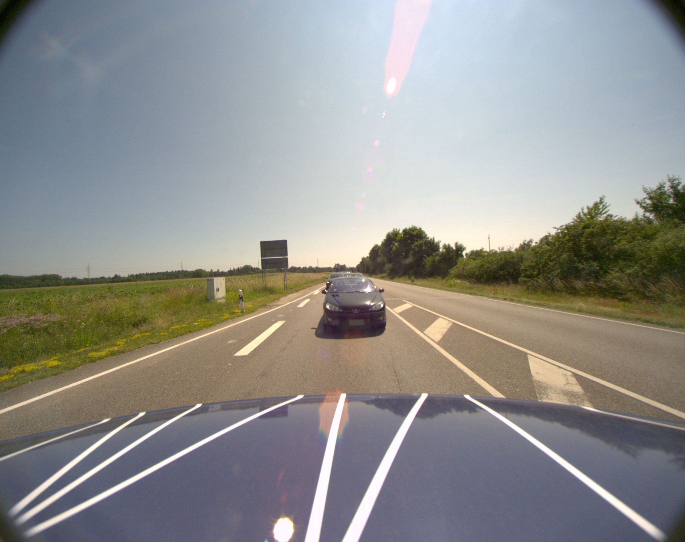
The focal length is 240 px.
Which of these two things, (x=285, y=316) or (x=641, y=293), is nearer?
(x=285, y=316)

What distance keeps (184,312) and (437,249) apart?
3673 centimetres

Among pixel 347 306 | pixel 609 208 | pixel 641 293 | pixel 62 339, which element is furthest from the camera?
pixel 609 208

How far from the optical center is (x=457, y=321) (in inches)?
293

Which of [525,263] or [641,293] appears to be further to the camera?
[525,263]

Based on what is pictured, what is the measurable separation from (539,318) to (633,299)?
253 inches

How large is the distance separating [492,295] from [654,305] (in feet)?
19.9

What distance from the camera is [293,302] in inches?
538

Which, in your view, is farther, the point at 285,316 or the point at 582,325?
the point at 285,316

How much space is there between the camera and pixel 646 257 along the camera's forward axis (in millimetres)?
10657

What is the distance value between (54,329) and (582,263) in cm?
2264

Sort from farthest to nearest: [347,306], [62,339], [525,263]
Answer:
[525,263] > [62,339] > [347,306]

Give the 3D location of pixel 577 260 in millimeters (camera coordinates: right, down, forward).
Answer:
(12771, -741, 13166)

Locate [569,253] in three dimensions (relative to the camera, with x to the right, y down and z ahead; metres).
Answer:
(14.11, -1.28, 15.07)

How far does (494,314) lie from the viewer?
8482 millimetres

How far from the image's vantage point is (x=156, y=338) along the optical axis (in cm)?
661

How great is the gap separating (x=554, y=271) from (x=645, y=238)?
4037 mm

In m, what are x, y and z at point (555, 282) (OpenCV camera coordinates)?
(11.91, 0.51, 13.53)

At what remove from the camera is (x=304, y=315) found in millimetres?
9421

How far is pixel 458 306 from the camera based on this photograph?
1047cm

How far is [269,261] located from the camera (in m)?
20.3

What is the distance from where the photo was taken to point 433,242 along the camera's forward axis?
37941 millimetres

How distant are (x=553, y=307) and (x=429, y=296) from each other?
5.87 meters
